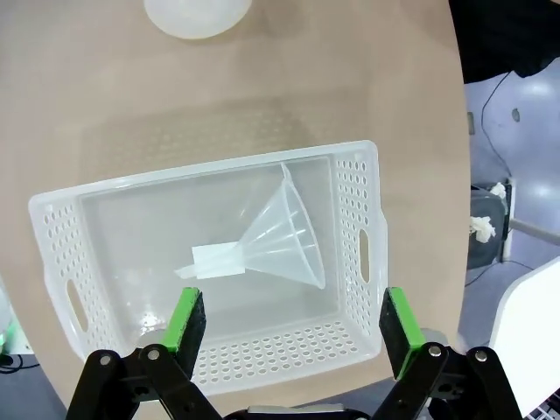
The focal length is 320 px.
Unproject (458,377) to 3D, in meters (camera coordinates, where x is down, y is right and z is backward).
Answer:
(0.053, 0.058, -0.084)

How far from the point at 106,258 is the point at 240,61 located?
0.242 metres

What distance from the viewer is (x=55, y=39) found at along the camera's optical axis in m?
0.235

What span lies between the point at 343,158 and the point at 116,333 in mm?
312

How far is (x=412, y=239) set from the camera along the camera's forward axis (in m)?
0.364

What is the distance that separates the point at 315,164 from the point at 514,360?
61.7cm

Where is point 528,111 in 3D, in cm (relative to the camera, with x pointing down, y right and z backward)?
(-60.0, 143.0, -136.4)

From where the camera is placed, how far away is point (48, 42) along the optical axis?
9.17 inches

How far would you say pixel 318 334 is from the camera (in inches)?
13.40

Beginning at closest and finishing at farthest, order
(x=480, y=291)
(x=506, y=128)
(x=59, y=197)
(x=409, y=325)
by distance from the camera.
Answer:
(x=409, y=325) < (x=59, y=197) < (x=506, y=128) < (x=480, y=291)

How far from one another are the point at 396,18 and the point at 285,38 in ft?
0.455

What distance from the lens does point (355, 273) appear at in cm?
33.3

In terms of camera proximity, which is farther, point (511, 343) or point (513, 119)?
point (513, 119)

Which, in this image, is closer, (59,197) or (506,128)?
(59,197)

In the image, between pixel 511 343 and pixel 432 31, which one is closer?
pixel 432 31

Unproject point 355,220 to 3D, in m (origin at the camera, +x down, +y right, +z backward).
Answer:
(0.004, 0.071, -0.299)

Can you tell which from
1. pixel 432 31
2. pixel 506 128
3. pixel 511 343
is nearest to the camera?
pixel 432 31

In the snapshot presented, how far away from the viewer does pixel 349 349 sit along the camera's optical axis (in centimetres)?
30.7

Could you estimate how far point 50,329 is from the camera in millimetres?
295

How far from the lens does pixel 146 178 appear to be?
22.8 cm

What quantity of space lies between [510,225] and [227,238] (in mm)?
1556

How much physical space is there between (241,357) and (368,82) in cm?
32.4

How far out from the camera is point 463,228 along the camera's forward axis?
0.380 meters
